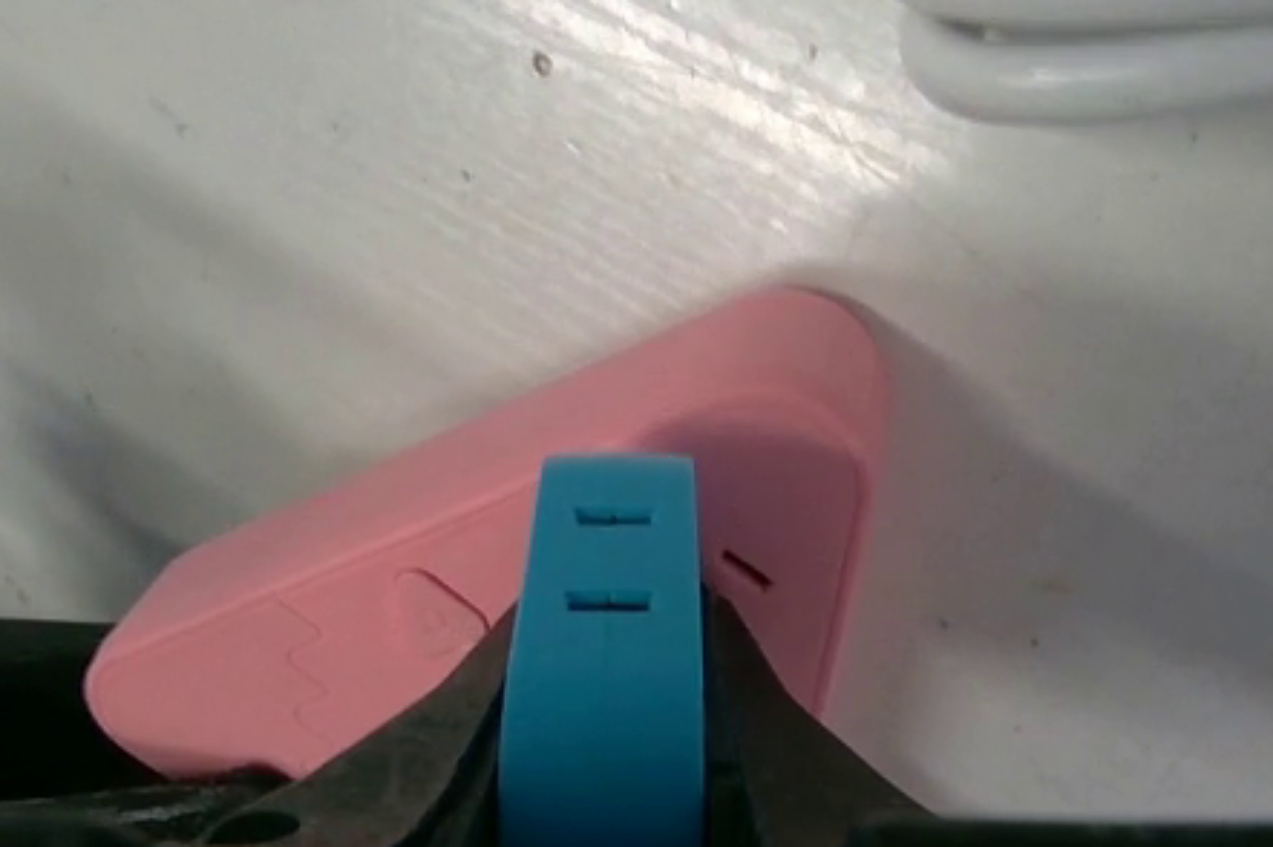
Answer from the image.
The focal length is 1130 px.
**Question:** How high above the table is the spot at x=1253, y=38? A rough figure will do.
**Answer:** 4 cm

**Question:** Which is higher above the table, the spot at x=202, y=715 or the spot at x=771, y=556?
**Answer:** the spot at x=202, y=715

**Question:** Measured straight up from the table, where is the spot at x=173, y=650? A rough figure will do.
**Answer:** 5 cm

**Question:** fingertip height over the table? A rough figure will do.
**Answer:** 3 cm

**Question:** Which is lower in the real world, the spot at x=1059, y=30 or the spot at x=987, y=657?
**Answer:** the spot at x=987, y=657

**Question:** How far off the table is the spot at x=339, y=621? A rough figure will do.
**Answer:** 4 cm

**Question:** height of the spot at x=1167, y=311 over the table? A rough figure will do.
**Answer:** 0 cm

